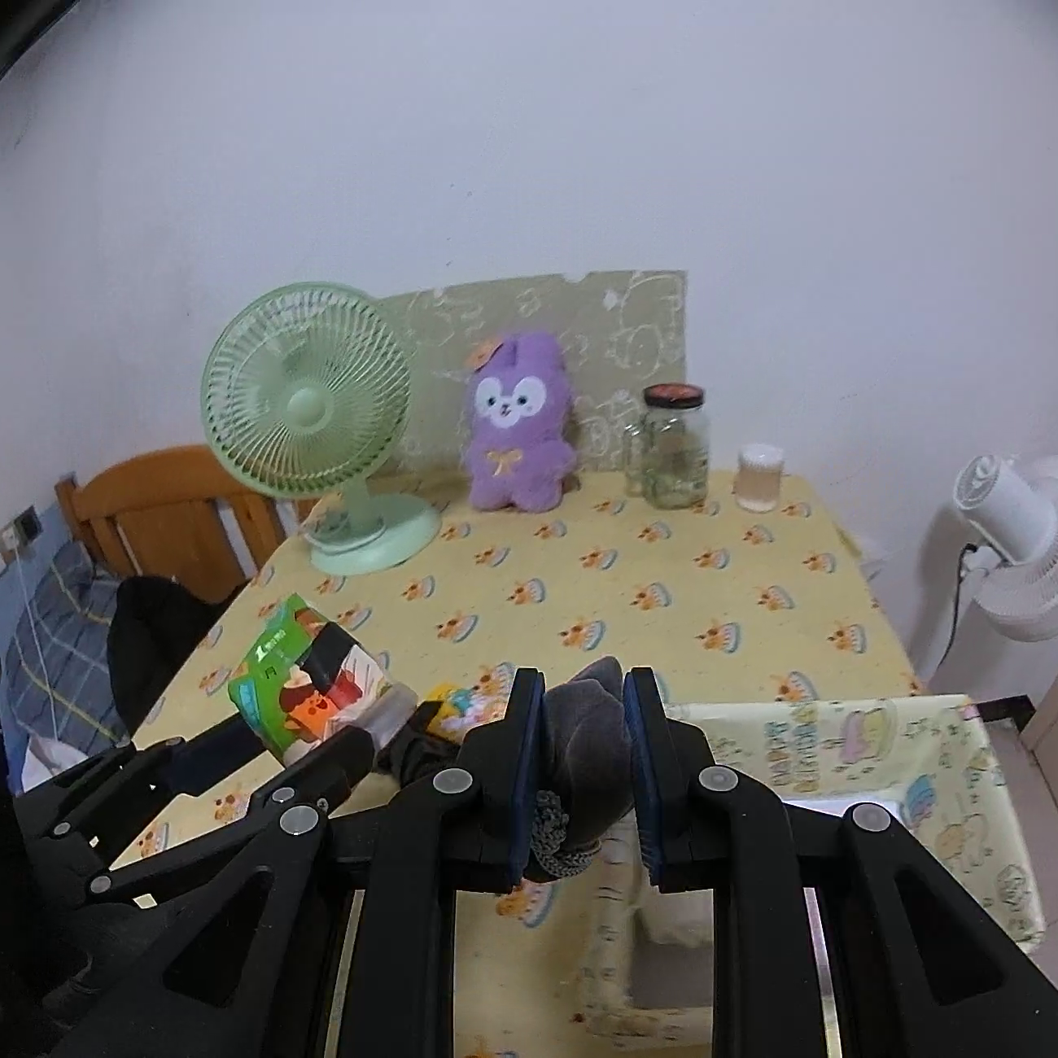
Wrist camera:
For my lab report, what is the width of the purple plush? 11.4 cm.
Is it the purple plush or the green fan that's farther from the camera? The purple plush.
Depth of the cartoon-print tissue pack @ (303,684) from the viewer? 15.4 cm.
